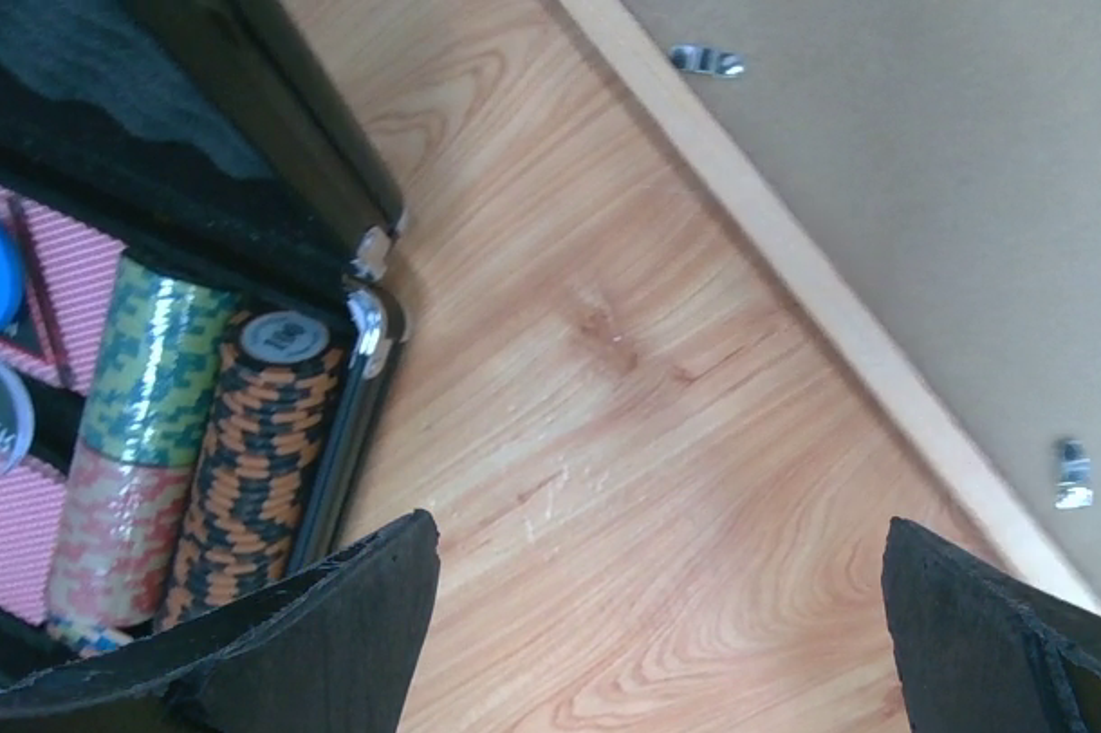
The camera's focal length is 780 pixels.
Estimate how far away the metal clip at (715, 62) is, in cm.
26.0
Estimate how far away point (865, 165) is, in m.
0.252
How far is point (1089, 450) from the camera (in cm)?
25.5
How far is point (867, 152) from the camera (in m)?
0.251
